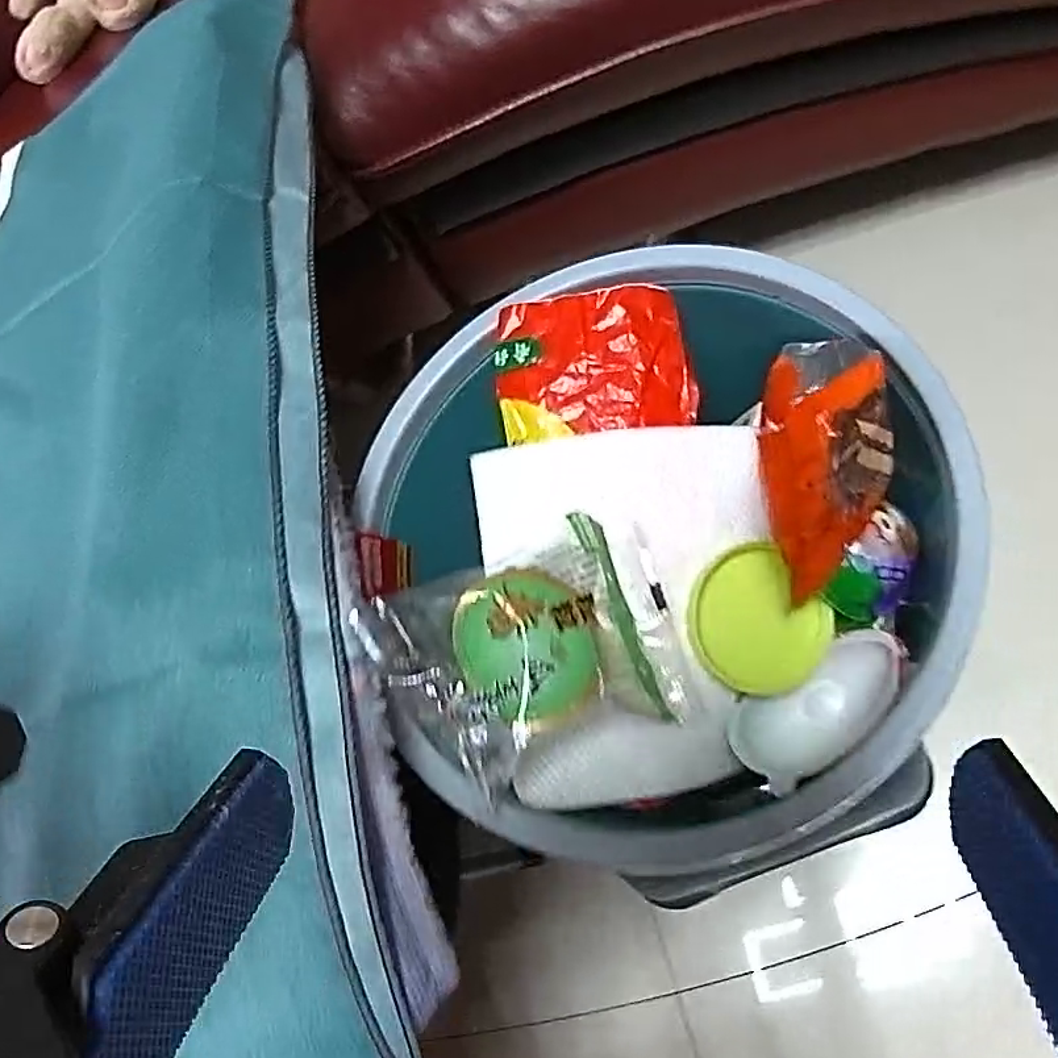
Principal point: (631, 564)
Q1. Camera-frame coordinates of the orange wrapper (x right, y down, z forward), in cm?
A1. (6.0, -2.2, 24.3)

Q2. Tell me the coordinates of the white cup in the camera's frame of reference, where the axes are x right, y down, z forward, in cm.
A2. (6.7, 6.8, 27.8)

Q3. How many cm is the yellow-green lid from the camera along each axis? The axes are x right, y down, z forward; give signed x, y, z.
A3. (4.9, 3.4, 29.1)

